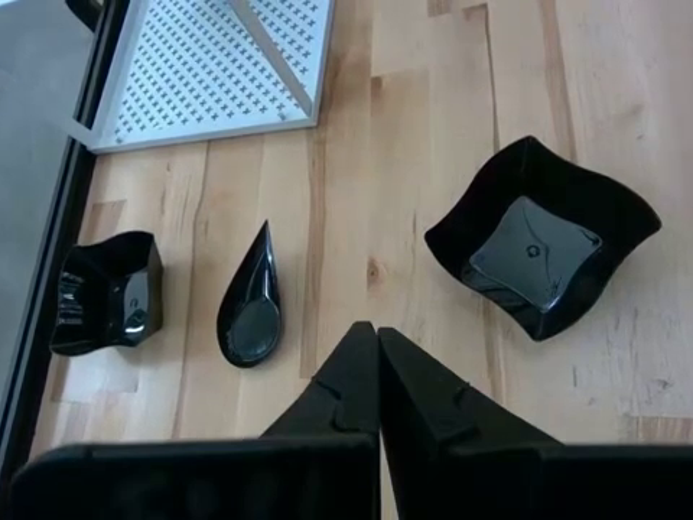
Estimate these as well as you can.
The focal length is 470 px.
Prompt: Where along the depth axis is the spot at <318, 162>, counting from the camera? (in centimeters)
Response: Its depth is about 34.7 cm.

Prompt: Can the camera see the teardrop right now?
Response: Yep

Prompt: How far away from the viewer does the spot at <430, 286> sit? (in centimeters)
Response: The spot at <430, 286> sits about 28.9 cm away.

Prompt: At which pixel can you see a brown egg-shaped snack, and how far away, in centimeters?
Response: I'd need a view that shows the brown egg-shaped snack, and this one doesn't.

